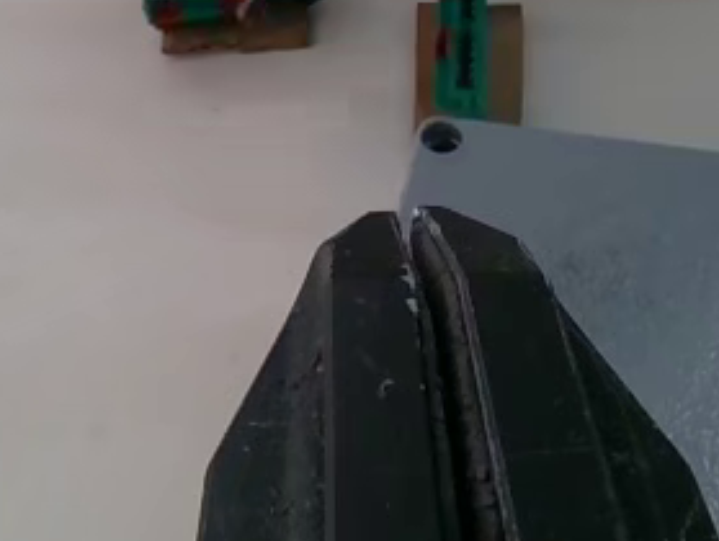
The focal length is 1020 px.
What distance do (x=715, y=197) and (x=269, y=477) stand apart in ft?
0.36

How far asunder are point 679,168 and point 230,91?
0.11m

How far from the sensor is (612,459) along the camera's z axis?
66mm

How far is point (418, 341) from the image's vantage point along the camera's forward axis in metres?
0.07

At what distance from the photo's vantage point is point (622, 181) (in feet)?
0.51

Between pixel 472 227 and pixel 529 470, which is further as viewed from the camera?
pixel 472 227

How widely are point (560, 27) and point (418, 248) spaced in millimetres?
154

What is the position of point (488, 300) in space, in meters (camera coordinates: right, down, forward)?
(0.009, 0.002, 0.074)

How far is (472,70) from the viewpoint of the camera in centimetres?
21.4

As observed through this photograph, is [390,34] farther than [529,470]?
Yes

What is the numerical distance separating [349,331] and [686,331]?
0.09 meters

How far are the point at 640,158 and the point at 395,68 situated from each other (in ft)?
0.28

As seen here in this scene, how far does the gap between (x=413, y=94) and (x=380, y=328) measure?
0.16 meters

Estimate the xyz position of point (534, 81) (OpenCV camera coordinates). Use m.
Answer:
(0.038, -0.042, 0.221)

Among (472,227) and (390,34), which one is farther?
(390,34)

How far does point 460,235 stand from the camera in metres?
0.09

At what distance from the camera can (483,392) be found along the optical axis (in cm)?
6.7

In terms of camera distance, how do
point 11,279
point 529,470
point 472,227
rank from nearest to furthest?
point 529,470 → point 472,227 → point 11,279

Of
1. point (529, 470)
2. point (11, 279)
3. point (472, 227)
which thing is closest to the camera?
point (529, 470)

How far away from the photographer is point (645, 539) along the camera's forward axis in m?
0.06

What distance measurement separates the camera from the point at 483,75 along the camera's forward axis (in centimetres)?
21.4

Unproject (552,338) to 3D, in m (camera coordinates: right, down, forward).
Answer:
(0.013, 0.005, 0.071)

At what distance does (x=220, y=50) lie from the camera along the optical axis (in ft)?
0.78
